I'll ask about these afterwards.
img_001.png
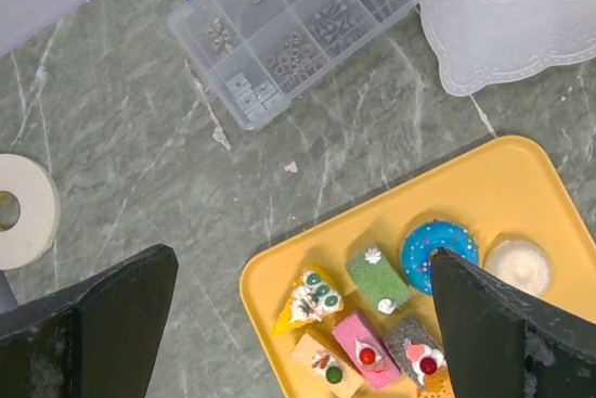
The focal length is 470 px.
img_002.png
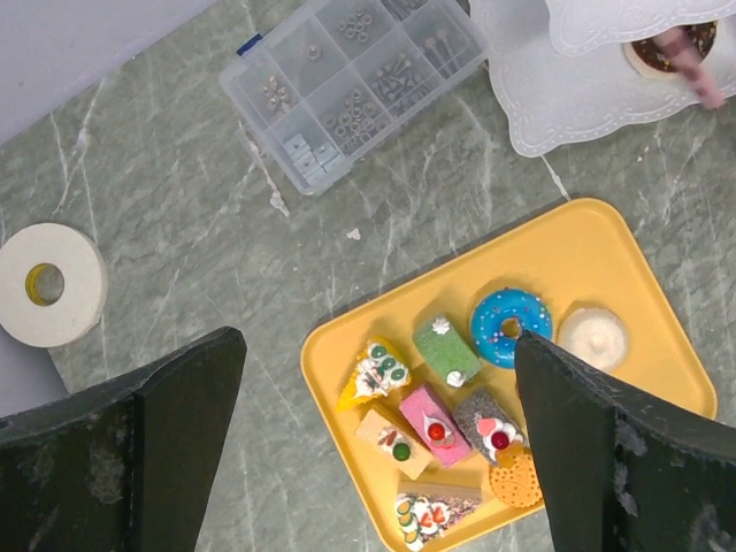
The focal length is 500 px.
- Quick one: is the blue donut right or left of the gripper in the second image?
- right
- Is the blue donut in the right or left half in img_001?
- right
